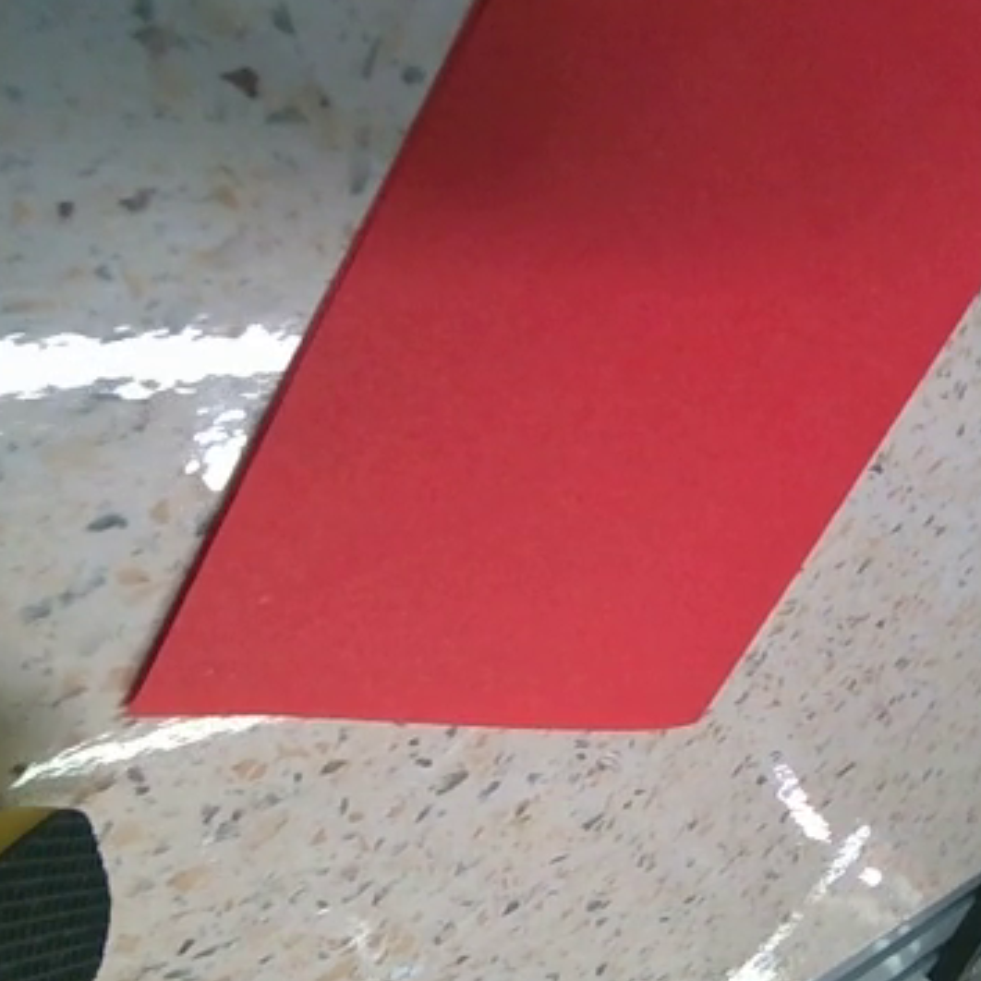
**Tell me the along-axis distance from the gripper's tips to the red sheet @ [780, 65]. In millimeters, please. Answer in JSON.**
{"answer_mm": 46}

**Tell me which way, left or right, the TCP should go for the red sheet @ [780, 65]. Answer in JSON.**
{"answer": "right"}

